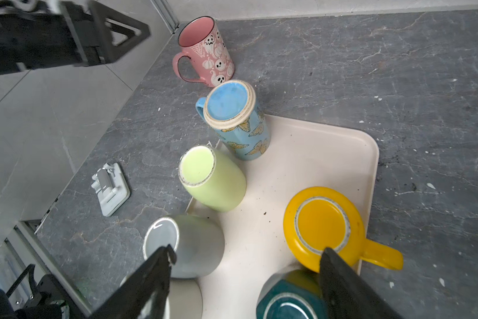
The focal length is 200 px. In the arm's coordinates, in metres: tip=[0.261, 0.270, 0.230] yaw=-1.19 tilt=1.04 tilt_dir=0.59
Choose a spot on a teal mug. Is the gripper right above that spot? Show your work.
Teal mug: pixel (290, 299)
Where the gripper would land: (295, 263)
Gap right in the picture: about 0.005 m, ignoring height (the point only appears left of the landing spot because of the viewpoint)
Gap up in the picture: about -0.026 m
Picture right, in the arm's axes = (cos(yaw), sin(yaw)) = (cos(-1.19), sin(-1.19)) = (0.372, -0.928)
Picture up, in the arm's axes = (-sin(yaw), cos(yaw)) = (0.928, 0.372)
Move = gap right * picture right + gap up * picture up = 0.005 * (0.372, -0.928) + (-0.026) * (0.928, 0.372) = (-0.022, -0.014) m
Target = tip + move = (0.261, 0.270) + (-0.022, -0.014) = (0.239, 0.256) m
Length of the move = sqrt((-0.022)^2 + (-0.014)^2) = 0.026 m
Lined up (within 0.02 m)? 0.026 >= 0.02, so no
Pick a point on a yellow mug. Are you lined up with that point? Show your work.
Yellow mug: pixel (322, 228)
Where the gripper would land: (295, 263)
Gap right in the picture: about 0.041 m
Gap up in the picture: about 0.027 m
Picture right, in the arm's axes = (cos(yaw), sin(yaw)) = (cos(-1.19), sin(-1.19)) = (0.372, -0.928)
Picture up, in the arm's axes = (-sin(yaw), cos(yaw)) = (0.928, 0.372)
Move = gap right * picture right + gap up * picture up = 0.041 * (0.372, -0.928) + 0.027 * (0.928, 0.372) = (0.040, -0.028) m
Target = tip + move = (0.261, 0.270) + (0.040, -0.028) = (0.301, 0.242) m
Length of the move = sqrt(0.040^2 + (-0.028)^2) = 0.049 m
Lined up (within 0.02 m)? 0.049 >= 0.02, so no
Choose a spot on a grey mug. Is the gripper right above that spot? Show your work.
Grey mug: pixel (189, 244)
Where the gripper would land: (295, 263)
Gap right in the picture: about -0.118 m
Gap up in the picture: about 0.019 m
Picture right, in the arm's axes = (cos(yaw), sin(yaw)) = (cos(-1.19), sin(-1.19)) = (0.372, -0.928)
Picture up, in the arm's axes = (-sin(yaw), cos(yaw)) = (0.928, 0.372)
Move = gap right * picture right + gap up * picture up = -0.118 * (0.372, -0.928) + 0.019 * (0.928, 0.372) = (-0.026, 0.117) m
Target = tip + move = (0.261, 0.270) + (-0.026, 0.117) = (0.235, 0.387) m
Length of the move = sqrt((-0.026)^2 + 0.117^2) = 0.120 m
Lined up (within 0.02 m)? 0.120 >= 0.02, so no
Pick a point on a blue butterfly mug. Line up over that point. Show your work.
Blue butterfly mug: pixel (237, 119)
Where the gripper would land: (295, 263)
Gap right in the picture: about -0.044 m
Gap up in the picture: about 0.161 m
Picture right, in the arm's axes = (cos(yaw), sin(yaw)) = (cos(-1.19), sin(-1.19)) = (0.372, -0.928)
Picture up, in the arm's axes = (-sin(yaw), cos(yaw)) = (0.928, 0.372)
Move = gap right * picture right + gap up * picture up = -0.044 * (0.372, -0.928) + 0.161 * (0.928, 0.372) = (0.133, 0.101) m
Target = tip + move = (0.261, 0.270) + (0.133, 0.101) = (0.394, 0.371) m
Length of the move = sqrt(0.133^2 + 0.101^2) = 0.167 m
Already lined up (within 0.02 m)? 0.167 >= 0.02, so no
